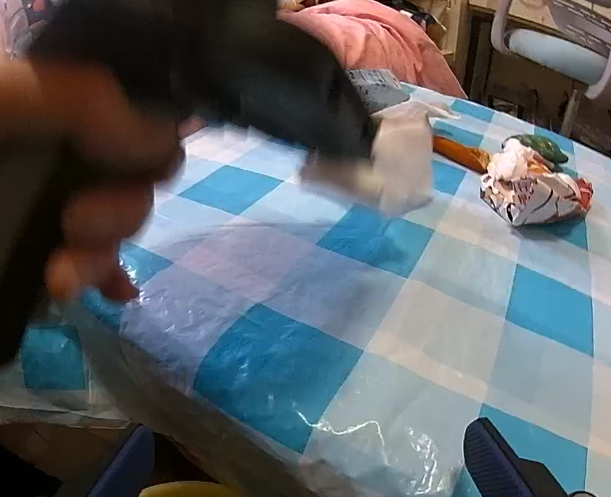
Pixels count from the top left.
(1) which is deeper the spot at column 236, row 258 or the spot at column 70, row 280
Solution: The spot at column 236, row 258 is deeper.
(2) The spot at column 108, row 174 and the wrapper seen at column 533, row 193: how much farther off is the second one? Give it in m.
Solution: About 0.125 m.
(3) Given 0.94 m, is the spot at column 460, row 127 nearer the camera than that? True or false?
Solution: True
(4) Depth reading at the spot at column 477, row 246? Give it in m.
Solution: That's 0.224 m.
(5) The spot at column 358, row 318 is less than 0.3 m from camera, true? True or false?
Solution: True
